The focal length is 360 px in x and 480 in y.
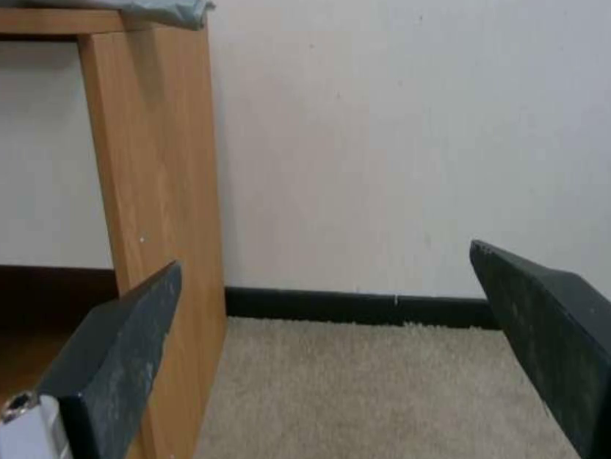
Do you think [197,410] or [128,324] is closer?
[128,324]

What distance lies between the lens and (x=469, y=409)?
0.613 metres

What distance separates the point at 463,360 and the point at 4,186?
73.0cm

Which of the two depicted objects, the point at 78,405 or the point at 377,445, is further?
the point at 377,445

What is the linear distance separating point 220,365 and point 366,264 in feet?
1.078

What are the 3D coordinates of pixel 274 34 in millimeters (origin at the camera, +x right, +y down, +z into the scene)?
(-54, -250, 607)

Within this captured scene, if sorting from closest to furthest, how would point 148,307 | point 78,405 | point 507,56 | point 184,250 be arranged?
point 78,405, point 148,307, point 184,250, point 507,56

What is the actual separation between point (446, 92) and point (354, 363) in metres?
0.408

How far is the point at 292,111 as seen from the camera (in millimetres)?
650

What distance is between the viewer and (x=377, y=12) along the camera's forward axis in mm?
596

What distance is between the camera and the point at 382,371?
26.41 inches

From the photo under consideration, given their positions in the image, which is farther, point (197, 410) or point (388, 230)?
point (388, 230)

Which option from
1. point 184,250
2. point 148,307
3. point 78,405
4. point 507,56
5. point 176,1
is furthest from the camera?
point 507,56

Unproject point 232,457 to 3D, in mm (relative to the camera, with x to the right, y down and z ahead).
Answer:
(-109, 254, 529)

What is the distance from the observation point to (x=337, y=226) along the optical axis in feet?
2.385

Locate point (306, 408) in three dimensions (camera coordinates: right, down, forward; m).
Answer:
(0.001, 0.225, 0.601)

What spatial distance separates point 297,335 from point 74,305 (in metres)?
0.426

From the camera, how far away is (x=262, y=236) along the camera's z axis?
28.87 inches

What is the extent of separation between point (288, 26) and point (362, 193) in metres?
0.266

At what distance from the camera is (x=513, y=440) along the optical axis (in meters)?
0.573

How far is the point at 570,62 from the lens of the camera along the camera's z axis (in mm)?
621

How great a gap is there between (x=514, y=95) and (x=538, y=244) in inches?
9.74

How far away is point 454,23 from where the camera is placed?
60.1 centimetres
